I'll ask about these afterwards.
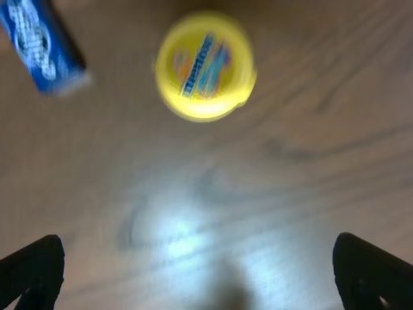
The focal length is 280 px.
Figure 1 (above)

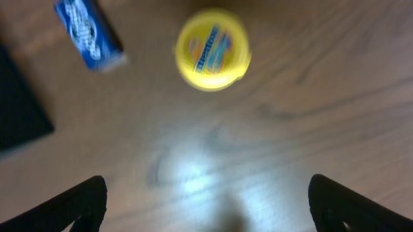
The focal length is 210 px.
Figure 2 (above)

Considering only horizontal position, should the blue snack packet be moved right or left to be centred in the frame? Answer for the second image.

right

